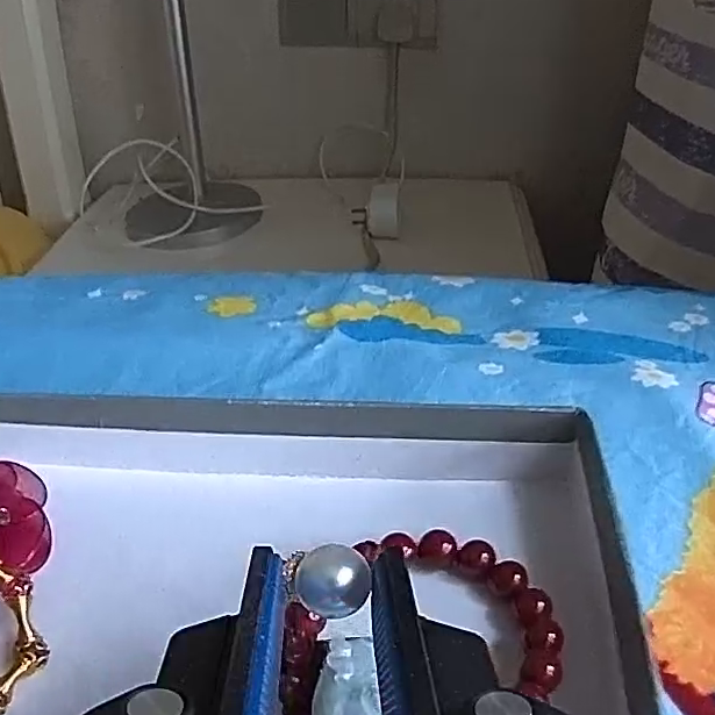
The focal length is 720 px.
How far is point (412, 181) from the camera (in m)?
0.80
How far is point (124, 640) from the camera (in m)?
0.20
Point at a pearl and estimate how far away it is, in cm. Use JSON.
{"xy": [333, 576], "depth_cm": 12.1}
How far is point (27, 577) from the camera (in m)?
0.20
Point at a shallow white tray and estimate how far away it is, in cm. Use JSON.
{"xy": [158, 513], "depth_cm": 23.4}
